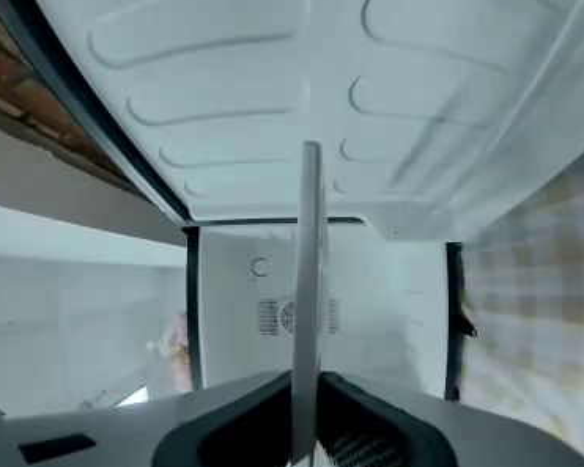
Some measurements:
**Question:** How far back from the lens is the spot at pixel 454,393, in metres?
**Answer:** Approximately 0.298 metres.

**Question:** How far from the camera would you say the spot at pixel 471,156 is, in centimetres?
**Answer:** That's 19.6 centimetres.

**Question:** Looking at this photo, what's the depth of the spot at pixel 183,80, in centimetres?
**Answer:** Approximately 15.0 centimetres.

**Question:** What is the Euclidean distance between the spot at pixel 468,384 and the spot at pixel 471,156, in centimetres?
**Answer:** Best guess: 36.4 centimetres.

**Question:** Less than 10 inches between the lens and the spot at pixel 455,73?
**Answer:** yes

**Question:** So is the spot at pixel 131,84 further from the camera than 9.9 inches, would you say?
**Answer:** no

